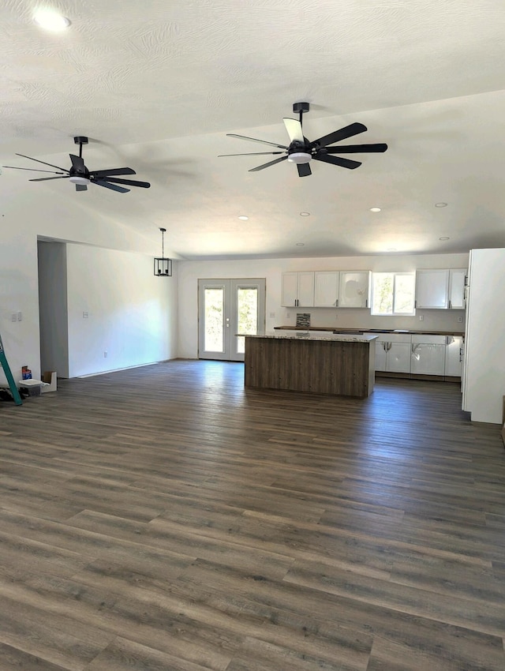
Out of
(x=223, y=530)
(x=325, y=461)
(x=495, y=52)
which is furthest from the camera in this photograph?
(x=325, y=461)

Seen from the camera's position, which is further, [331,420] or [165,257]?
[165,257]

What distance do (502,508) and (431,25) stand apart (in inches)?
130

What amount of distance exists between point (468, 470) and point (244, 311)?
772 centimetres

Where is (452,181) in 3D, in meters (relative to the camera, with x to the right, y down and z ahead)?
(2.77, -2.14, 6.34)

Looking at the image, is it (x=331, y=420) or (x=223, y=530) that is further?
(x=331, y=420)

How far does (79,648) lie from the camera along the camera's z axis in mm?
1863

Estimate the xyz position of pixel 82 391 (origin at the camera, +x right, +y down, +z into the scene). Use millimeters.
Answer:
(-2751, 900, 7398)

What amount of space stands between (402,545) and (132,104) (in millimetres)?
4252

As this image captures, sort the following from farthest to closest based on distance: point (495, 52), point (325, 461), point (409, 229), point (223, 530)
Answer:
point (409, 229)
point (325, 461)
point (495, 52)
point (223, 530)

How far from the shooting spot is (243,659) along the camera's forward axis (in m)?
1.81

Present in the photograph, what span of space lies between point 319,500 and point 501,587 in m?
1.26

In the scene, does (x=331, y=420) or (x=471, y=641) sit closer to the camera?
(x=471, y=641)

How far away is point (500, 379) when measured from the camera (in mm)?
5605

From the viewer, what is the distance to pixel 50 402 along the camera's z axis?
259 inches

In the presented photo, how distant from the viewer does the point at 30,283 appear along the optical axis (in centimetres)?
736

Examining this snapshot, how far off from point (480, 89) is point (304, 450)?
12.1 ft

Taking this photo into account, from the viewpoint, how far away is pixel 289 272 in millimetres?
10289

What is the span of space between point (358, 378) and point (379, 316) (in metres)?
3.02

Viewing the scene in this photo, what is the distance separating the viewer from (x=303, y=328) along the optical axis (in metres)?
10.2

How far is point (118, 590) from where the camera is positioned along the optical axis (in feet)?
7.34

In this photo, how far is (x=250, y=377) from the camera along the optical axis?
8.01 metres

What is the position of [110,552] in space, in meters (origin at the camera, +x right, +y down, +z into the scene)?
(-0.80, 1.23, 2.58)
